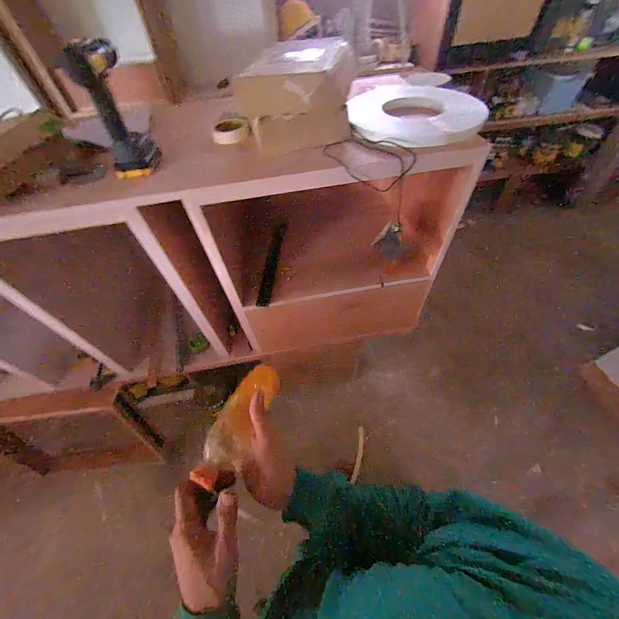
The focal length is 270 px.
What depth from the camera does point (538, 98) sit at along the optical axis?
168.2cm

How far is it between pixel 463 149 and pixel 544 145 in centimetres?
188.4

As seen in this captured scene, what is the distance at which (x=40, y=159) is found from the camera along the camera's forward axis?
587mm

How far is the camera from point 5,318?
0.758 meters

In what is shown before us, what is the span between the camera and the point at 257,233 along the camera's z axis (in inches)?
29.30

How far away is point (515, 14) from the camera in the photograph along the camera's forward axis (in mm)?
1453

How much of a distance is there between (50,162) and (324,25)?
1565mm

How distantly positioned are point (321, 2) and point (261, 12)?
365 mm

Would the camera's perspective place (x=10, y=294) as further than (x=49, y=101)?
No

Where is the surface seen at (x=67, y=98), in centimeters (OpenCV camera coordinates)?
(-128.8, -112.5, 145.6)

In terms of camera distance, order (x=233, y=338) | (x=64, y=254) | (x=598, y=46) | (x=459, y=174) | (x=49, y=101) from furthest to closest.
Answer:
(x=598, y=46) > (x=49, y=101) > (x=233, y=338) > (x=459, y=174) > (x=64, y=254)

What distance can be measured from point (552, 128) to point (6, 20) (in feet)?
9.782

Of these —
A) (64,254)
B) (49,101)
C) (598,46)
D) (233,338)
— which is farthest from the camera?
(598,46)

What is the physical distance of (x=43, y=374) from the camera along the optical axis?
2.978 ft

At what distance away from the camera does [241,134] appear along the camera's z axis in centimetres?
69.4

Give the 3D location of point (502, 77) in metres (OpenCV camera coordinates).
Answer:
(1.155, -1.388, 1.634)

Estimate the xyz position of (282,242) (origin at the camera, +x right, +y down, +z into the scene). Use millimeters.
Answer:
(-77, -191, 773)

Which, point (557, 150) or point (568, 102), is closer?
point (568, 102)

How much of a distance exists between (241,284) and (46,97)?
5.406ft

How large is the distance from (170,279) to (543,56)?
7.574 feet

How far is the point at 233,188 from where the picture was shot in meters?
0.671

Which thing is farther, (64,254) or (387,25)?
(387,25)

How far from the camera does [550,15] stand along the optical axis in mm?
1410
